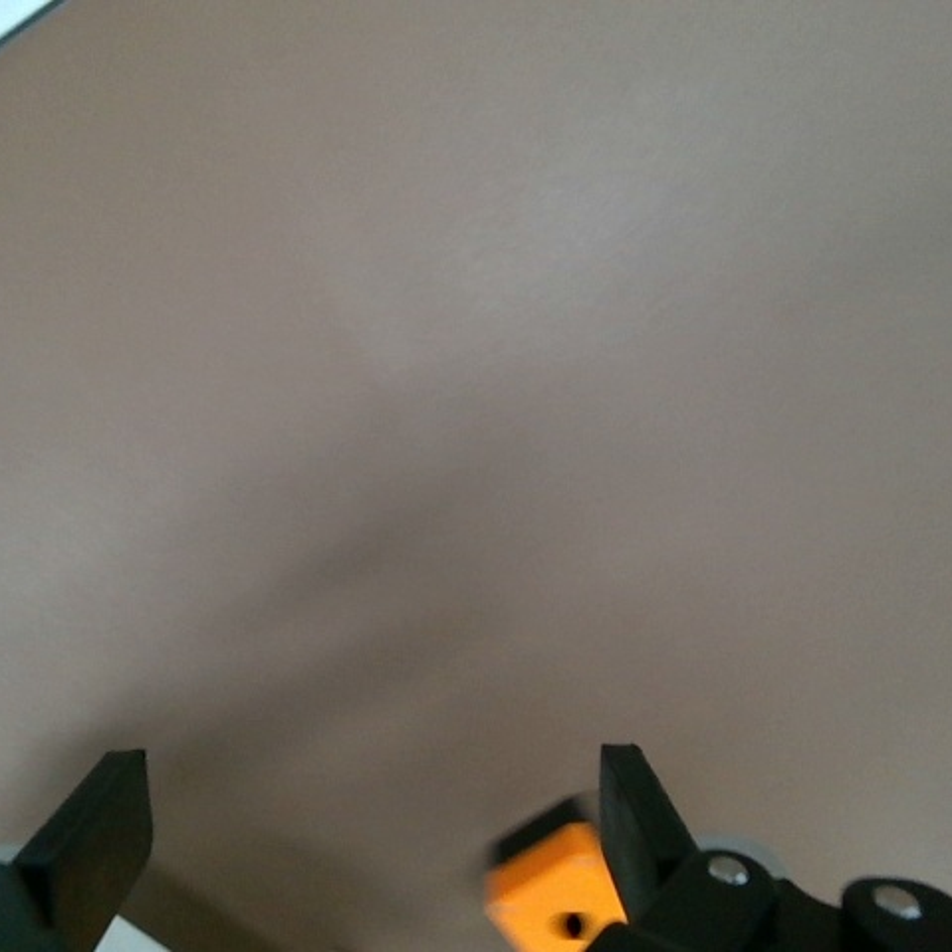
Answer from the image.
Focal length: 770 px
The lateral shift required before the jaws line up with the orange box seen at [550, 893] is 3.6 inches right.
The estimated depth of the orange box seen at [550, 893] from the camera is 19.0 inches.
